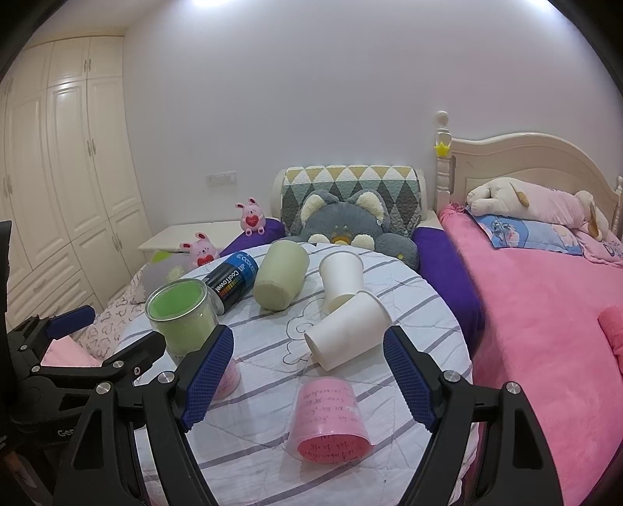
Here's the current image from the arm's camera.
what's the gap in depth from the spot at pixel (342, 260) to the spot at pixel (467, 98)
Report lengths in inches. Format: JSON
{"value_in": 15.6}
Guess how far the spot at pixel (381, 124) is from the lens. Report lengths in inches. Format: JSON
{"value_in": 38.6}
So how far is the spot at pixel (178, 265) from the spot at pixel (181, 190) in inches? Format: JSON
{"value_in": 27.5}
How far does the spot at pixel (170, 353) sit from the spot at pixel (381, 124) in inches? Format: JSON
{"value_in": 47.4}
